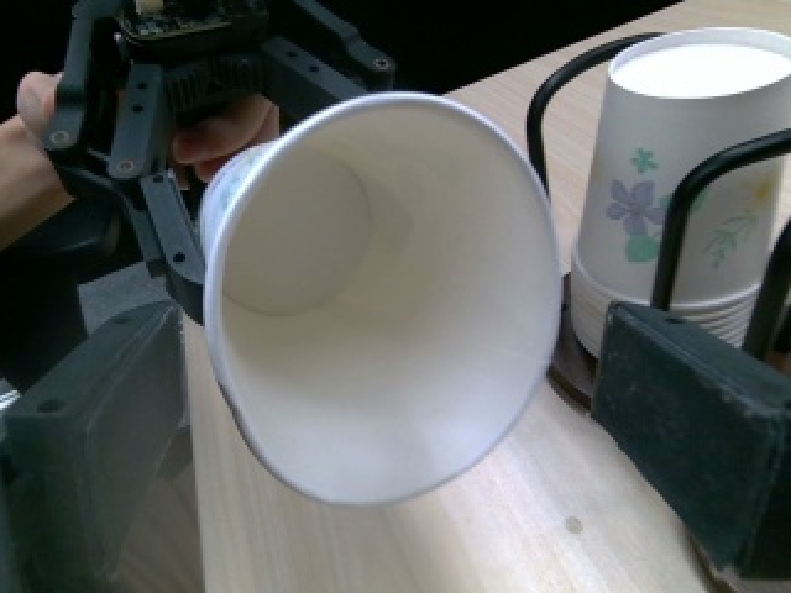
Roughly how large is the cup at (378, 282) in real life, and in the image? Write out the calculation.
Real size: about 7.3 cm
Endpoints: (335, 108), (430, 487)
Apparent size = sqrt((430 - 335)^2 + (487 - 108)^2) = 391 px
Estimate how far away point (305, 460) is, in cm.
10.2
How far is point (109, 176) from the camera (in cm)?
14.5
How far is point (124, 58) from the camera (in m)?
0.180
